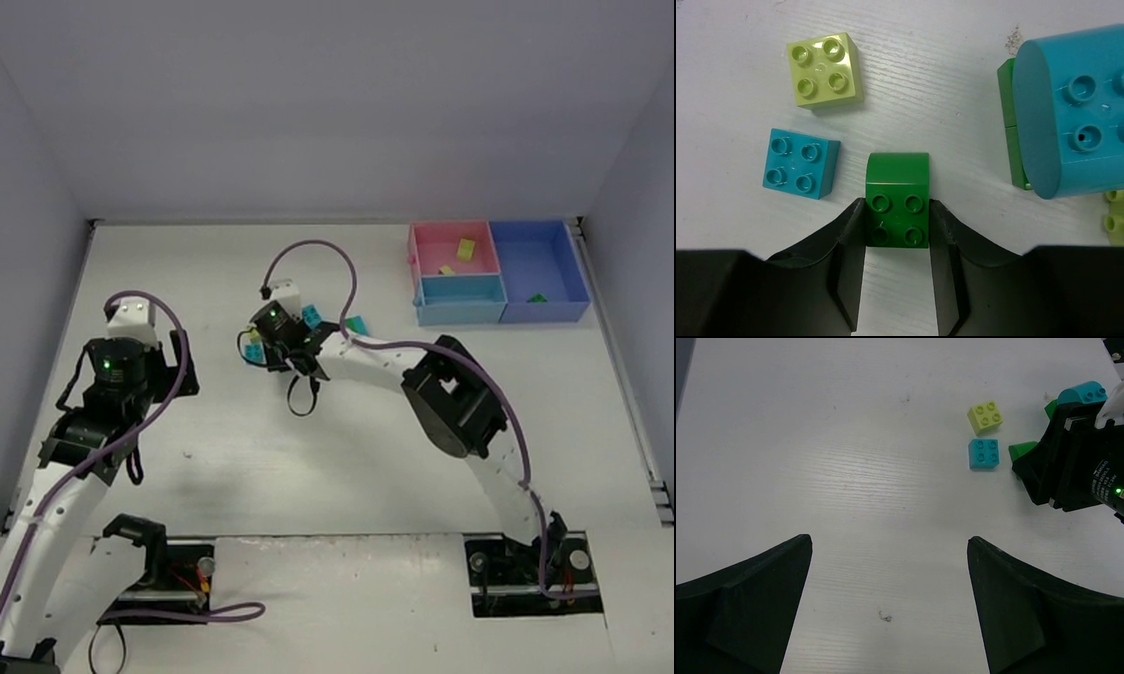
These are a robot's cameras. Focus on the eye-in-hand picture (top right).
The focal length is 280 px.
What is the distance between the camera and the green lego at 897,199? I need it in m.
Seen from the camera, the green lego at 897,199 lies at a depth of 0.134 metres.

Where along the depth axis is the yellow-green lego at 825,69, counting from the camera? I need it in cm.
The range from the camera to the yellow-green lego at 825,69 is 13.4 centimetres.

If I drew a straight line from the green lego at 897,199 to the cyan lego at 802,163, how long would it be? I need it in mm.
The direct distance between the green lego at 897,199 and the cyan lego at 802,163 works out to 51 millimetres.

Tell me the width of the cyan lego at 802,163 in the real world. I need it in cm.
The physical width of the cyan lego at 802,163 comes out to 3.5 centimetres.

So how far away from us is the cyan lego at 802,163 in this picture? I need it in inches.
The cyan lego at 802,163 is at a depth of 5.5 inches.

